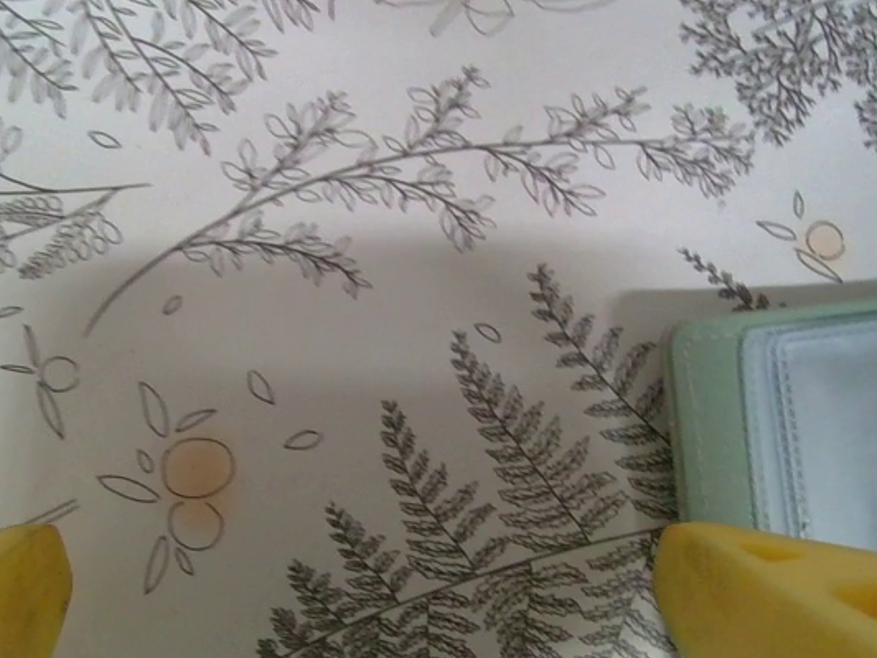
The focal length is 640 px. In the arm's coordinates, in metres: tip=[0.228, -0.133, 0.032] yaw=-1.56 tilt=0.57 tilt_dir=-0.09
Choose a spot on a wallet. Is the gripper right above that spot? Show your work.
Wallet: pixel (780, 394)
Going straight down, the gripper lands at: (377, 519)
Gap right in the image ≈ 0.069 m
Gap up in the image ≈ 0.021 m
Image right, in the arm's axes = (cos(yaw), sin(yaw)) = (cos(-1.56), sin(-1.56)) = (0.011, -1.000)
Image up, in the arm's axes = (-sin(yaw), cos(yaw)) = (1.000, 0.011)
Move = gap right * image right + gap up * image up = 0.069 * (0.011, -1.000) + 0.021 * (1.000, 0.011) = (0.022, -0.069) m
Goal = tip + move = (0.228, -0.133) + (0.022, -0.069) = (0.250, -0.202) m
Length of the move = sqrt(0.022^2 + (-0.069)^2) = 0.072 m
Lined up (within 0.02 m)? 0.072 >= 0.02, so no
